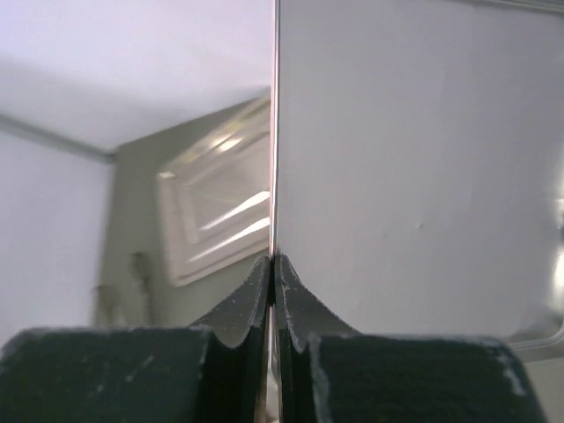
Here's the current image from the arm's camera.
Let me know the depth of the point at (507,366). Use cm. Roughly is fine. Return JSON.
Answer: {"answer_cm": 3}
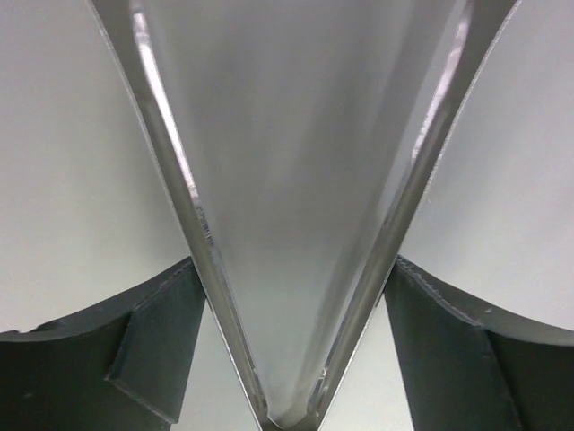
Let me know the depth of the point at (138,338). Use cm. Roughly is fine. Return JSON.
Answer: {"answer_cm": 8}
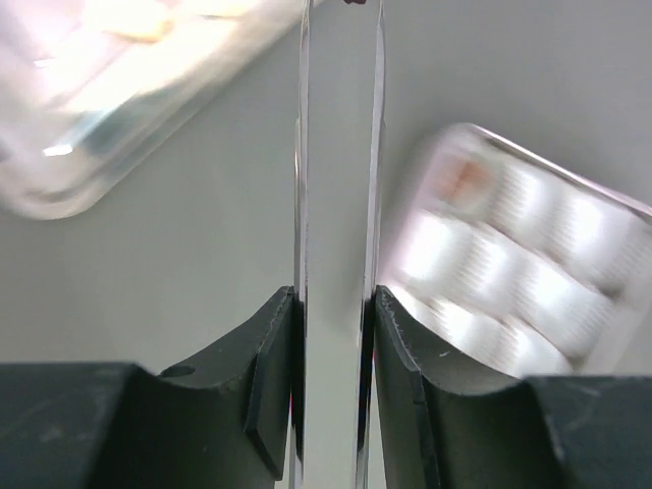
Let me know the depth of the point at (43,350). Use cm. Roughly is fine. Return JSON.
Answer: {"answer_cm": 32}
